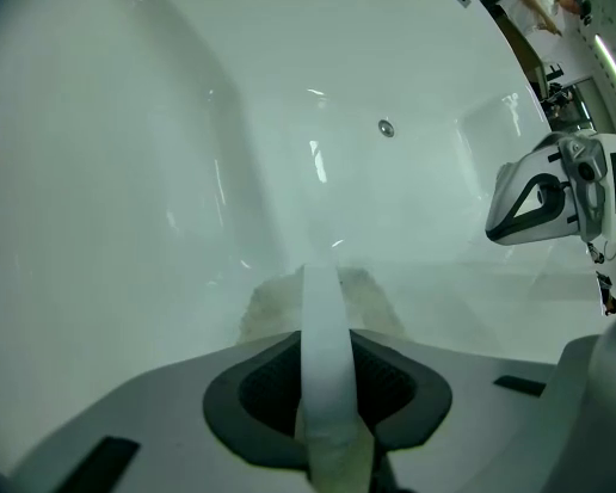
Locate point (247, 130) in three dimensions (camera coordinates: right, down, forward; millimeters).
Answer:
(-134, -251, 346)

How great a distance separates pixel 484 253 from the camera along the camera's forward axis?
640mm

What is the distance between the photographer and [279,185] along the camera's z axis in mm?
371

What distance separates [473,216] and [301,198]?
2.631 feet

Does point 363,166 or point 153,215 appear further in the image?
point 363,166

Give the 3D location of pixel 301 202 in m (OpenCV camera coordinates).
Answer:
(-0.015, -0.097, 0.387)

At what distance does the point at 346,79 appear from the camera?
1.236 feet

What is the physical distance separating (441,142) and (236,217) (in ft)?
2.721

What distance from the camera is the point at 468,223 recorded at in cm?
61.9

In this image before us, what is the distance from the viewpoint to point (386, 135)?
484mm

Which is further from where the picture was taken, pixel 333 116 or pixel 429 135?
pixel 429 135

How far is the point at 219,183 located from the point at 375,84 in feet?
1.701

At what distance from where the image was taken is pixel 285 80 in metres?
0.348

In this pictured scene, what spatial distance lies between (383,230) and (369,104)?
0.408m

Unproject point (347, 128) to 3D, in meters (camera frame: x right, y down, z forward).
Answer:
(0.107, -0.328, 0.438)

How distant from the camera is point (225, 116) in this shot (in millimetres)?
317

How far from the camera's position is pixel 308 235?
389 millimetres

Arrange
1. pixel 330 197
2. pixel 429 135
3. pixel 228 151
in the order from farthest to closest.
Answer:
1. pixel 429 135
2. pixel 330 197
3. pixel 228 151

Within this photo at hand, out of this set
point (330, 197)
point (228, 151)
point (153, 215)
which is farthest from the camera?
point (330, 197)

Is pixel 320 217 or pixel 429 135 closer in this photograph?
pixel 320 217

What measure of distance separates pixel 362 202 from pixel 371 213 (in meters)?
0.039

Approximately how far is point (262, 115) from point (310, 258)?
350 mm

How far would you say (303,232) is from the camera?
0.385 m
